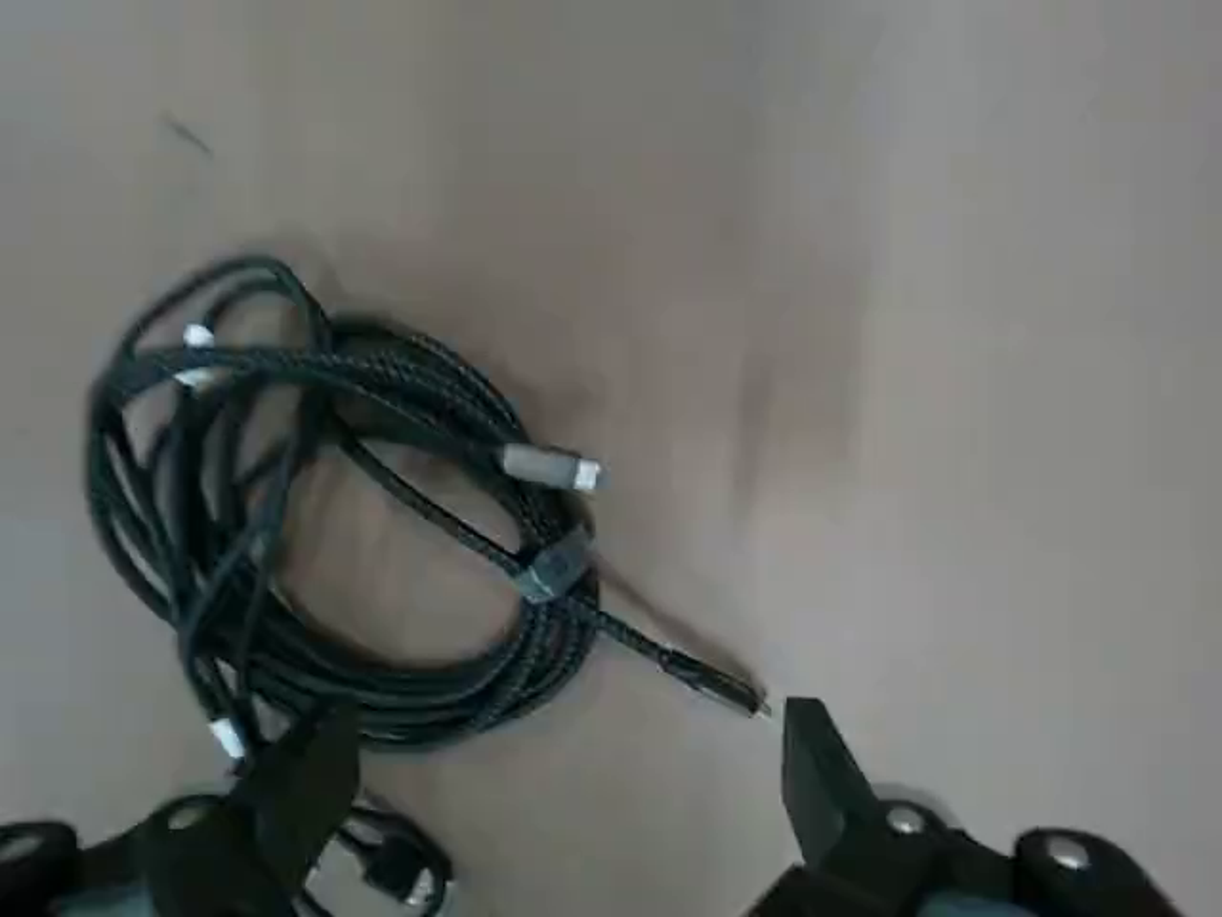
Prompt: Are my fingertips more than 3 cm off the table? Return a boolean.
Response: true

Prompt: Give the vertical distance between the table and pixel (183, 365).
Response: 2.2 cm

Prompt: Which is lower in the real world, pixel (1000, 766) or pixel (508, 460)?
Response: pixel (1000, 766)

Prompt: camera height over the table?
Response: 21.6 cm

